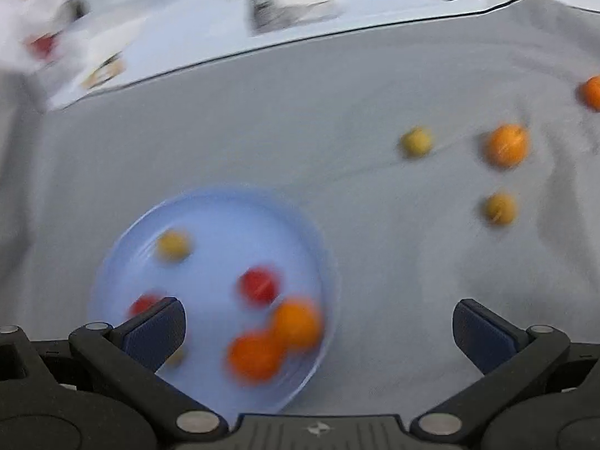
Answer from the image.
(1) Mirror this picture across its vertical midline: is the yellow fruit at pixel (501, 208) now left or right of centre?
a: left
b: right
Solution: a
(2) If the picture were flipped upside down, would the yellow fruit at pixel (501, 208) be below the red tomato at pixel (257, 283)?
a: no
b: yes
Solution: b
(3) If a hand at the photo's centre retreats from the yellow fruit at pixel (501, 208), does it go right or left?
a: left
b: right
Solution: a
